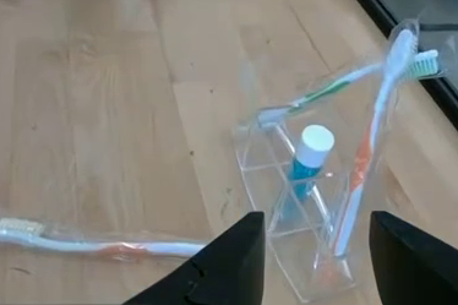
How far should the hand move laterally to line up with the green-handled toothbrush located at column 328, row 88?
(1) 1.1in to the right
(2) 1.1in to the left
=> (1) 1.1in to the right
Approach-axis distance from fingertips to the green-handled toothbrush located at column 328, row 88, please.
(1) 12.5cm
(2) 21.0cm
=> (2) 21.0cm
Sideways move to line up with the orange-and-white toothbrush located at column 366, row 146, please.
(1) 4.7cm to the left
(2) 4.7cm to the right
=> (2) 4.7cm to the right
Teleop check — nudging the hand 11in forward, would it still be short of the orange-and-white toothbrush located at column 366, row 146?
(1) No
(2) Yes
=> (1) No
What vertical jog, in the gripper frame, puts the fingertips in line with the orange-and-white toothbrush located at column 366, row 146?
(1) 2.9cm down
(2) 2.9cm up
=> (1) 2.9cm down
